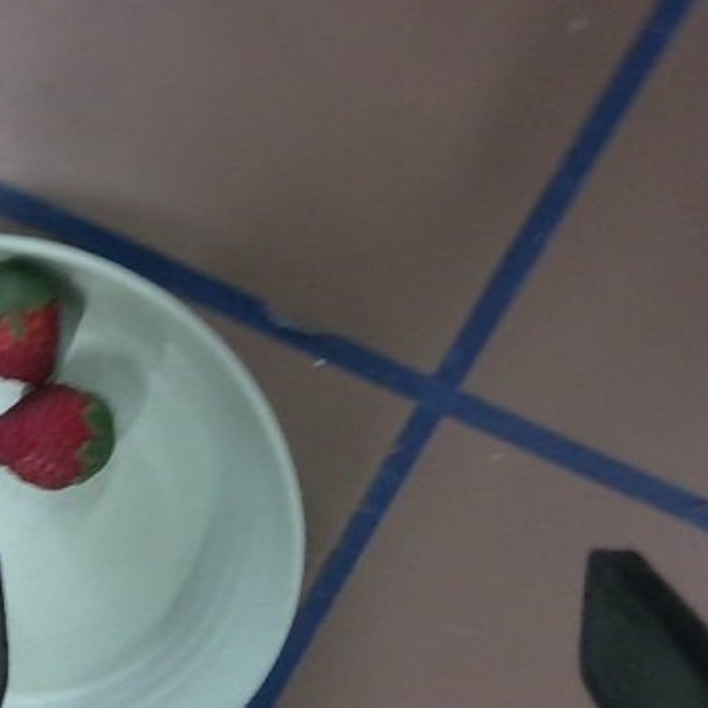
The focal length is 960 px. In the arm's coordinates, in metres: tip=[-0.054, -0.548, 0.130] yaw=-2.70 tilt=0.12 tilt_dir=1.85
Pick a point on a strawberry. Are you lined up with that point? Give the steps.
Strawberry: pixel (56, 437)
Going straight down, the gripper lands at: (278, 310)
Offset right in the picture ≈ -0.065 m
Offset up in the picture ≈ -0.030 m
Picture right, in the arm's axes = (cos(yaw), sin(yaw)) = (cos(-2.70), sin(-2.70)) = (-0.904, -0.427)
Picture up, in the arm's axes = (-sin(yaw), cos(yaw)) = (0.427, -0.904)
Move = offset right × picture right + offset up × picture up = -0.065 × (-0.904, -0.427) + (-0.030) × (0.427, -0.904) = (0.046, 0.055) m
New position = tip + move = (-0.054, -0.548) + (0.046, 0.055) = (-0.008, -0.493) m
Distance to move = √(0.046² + 0.055²) = 0.072 m
Lined up (within 0.02 m)? 0.072 ≥ 0.02, so no
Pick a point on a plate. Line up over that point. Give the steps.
Plate: pixel (153, 575)
Going straight down, the gripper lands at: (278, 310)
Offset right in the picture ≈ -0.042 m
Offset up in the picture ≈ -0.091 m
Picture right, in the arm's axes = (cos(yaw), sin(yaw)) = (cos(-2.70), sin(-2.70)) = (-0.904, -0.427)
Picture up, in the arm's axes = (-sin(yaw), cos(yaw)) = (0.427, -0.904)
Move = offset right × picture right + offset up × picture up = -0.042 × (-0.904, -0.427) + (-0.091) × (0.427, -0.904) = (-0.001, 0.100) m
New position = tip + move = (-0.054, -0.548) + (-0.001, 0.100) = (-0.055, -0.448) m
Distance to move = √((-0.001)² + 0.100²) = 0.100 m
Lined up before moving (within 0.02 m)? 0.100 ≥ 0.02, so no
